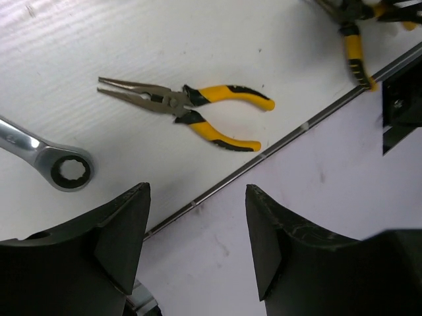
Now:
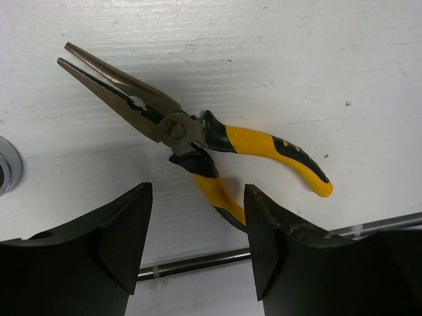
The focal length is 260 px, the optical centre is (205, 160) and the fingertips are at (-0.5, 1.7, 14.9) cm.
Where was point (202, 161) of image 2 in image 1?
[193, 115]
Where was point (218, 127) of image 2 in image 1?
[194, 92]
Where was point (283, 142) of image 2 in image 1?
[233, 86]
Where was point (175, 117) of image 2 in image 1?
[169, 94]
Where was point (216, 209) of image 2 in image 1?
[212, 142]
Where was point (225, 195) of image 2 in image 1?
[215, 131]
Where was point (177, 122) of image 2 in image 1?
[172, 97]
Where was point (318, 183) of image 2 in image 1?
[264, 102]
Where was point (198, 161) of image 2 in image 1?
[191, 116]
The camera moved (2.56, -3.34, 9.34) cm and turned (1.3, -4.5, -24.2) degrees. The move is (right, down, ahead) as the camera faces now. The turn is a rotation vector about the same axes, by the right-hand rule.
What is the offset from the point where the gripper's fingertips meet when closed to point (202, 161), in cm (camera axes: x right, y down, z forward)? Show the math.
In image 1: (193, 115)
Lens distortion: small
Corrected for the turn = (193, 115) rotated by (-1.3, 4.5, 24.2) degrees = (231, 124)
Shift in y = 124 - 161 = -37 px
Pixels from centre = 124 - 160 = -36 px
Depth = (focal length * move down - pixels from centre * move ahead) / shift = (260 * (-3.34) - (-36) * 9.34) / (-37) = (-868.4 - (-336.24)) / (-37) = -532.16 / (-37) = 14.4 cm
Right of the camera = (x - centre x) * depth / focal length = (202 - 205) * 14.4 / 260 = -0.2 cm
Down from the camera = (y - centre y) * depth / focal length = (161 - 160) * 14.4 / 260 = 0.1 cm
Offset = (right, down, depth) - fingertips = (-0.2, 0.1, 14.4) - (-0.5, 1.7, 14.9) = (0.3, -1.6, -0.5) cm
If I closed now, would that point be between the fingertips? maybe
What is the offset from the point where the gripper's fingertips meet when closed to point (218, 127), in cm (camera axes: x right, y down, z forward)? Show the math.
In image 1: (194, 92)
Lens distortion: small
Corrected for the turn = (194, 92) rotated by (-1.3, 4.5, 24.2) degrees = (241, 104)
Shift in x = 241 - 218 = 23 px
Pixels from centre = 241 - 205 = 36 px
Depth = (focal length * move right - pixels from centre * move ahead) / shift = (260 * 2.56 - 36 * 9.34) / 23 = (665.6 - 336.24) / 23 = 329.36 / 23 = 14.3 cm
Right of the camera = (x - centre x) * depth / focal length = (218 - 205) * 14.3 / 260 = 0.7 cm
Down from the camera = (y - centre y) * depth / focal length = (127 - 160) * 14.3 / 260 = -1.8 cm
Offset = (right, down, depth) - fingertips = (0.7, -1.8, 14.3) - (-0.5, 1.7, 14.9) = (1.2, -3.5, -0.6) cm
If I closed now, would that point be between the fingertips? no
